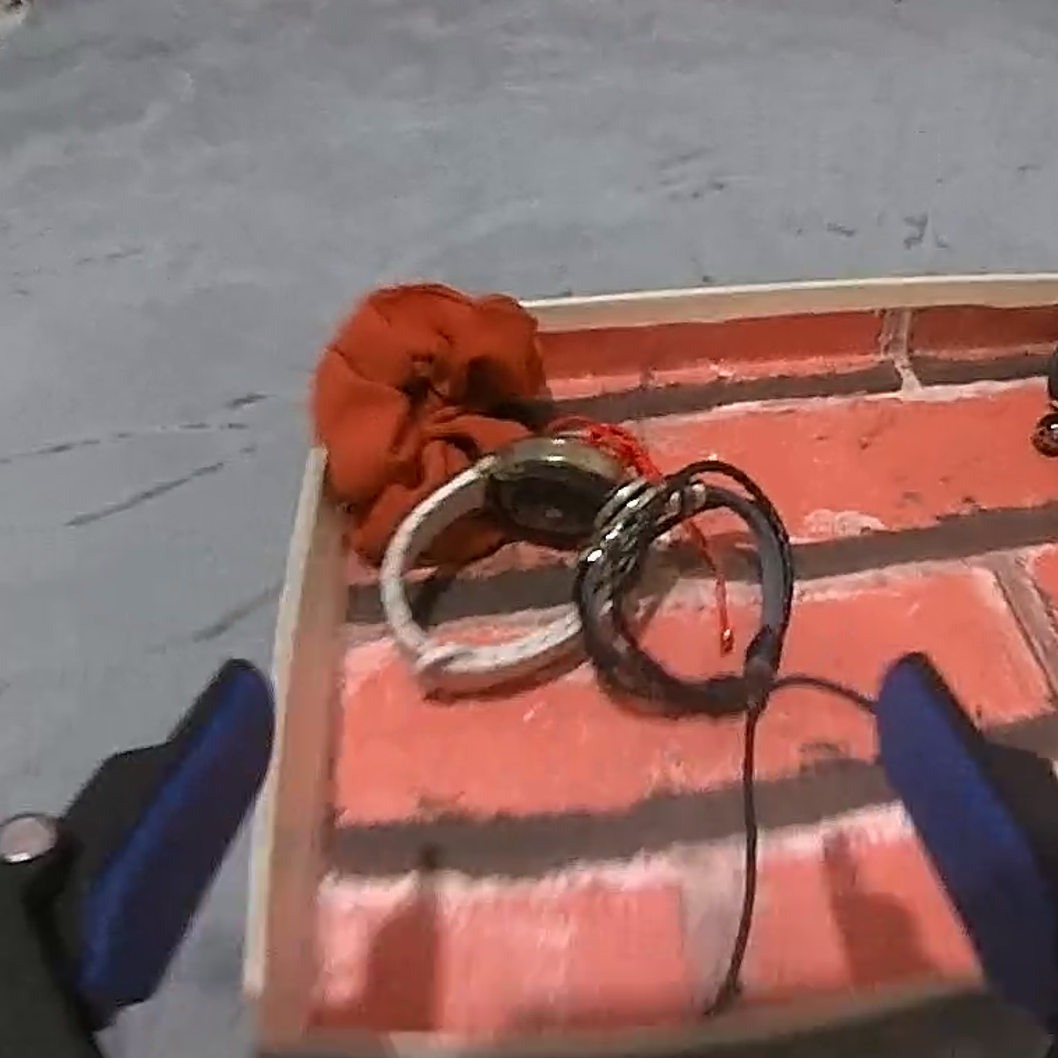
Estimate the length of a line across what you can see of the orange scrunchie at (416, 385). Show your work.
Real size ~ 7.3 cm
Edge pixels: (327, 467), (519, 306)
Size in pixels = sqrt((519 - 327)**2 + (467 - 306)**2) = 251 px
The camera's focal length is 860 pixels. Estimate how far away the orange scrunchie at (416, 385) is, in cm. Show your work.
Depth = focal length * real size / size in pixels = 860 * 7.3 / 251 = 25.0 cm
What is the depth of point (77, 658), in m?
0.229
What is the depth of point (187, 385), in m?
0.330
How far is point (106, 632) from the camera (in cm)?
23.7
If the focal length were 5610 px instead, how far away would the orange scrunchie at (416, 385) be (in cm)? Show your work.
Depth = focal length * real size / size in pixels = 5610 * 7.3 / 251 = 163.2 cm
